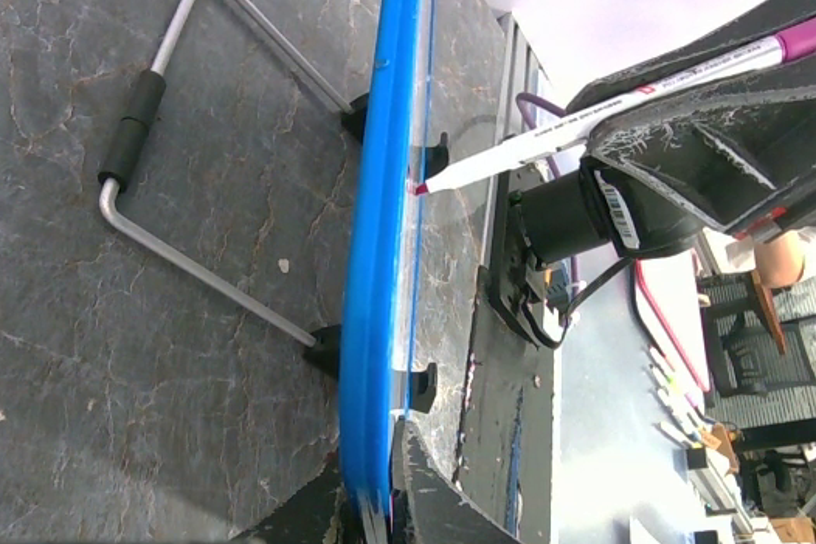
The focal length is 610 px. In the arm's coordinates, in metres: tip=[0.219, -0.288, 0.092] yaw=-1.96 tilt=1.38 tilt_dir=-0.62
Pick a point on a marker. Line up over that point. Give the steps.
Marker: at (807, 37)
Going straight down, the gripper lands at: (173, 488)
Error right in the picture ≈ 0.091 m
Error up in the picture ≈ 0.132 m
Picture right, in the arm's axes = (cos(yaw), sin(yaw)) = (cos(-1.96), sin(-1.96)) = (-0.379, -0.925)
Picture up, in the arm's axes = (-sin(yaw), cos(yaw)) = (0.925, -0.379)
Move = error right × picture right + error up × picture up = 0.091 × (-0.379, -0.925) + 0.132 × (0.925, -0.379) = (0.088, -0.134) m
Target = tip + move = (0.219, -0.288) + (0.088, -0.134) = (0.307, -0.422) m
Distance to move = √(0.088² + (-0.134)²) = 0.160 m
Already lined up (within 0.02 m)? 0.160 ≥ 0.02, so no
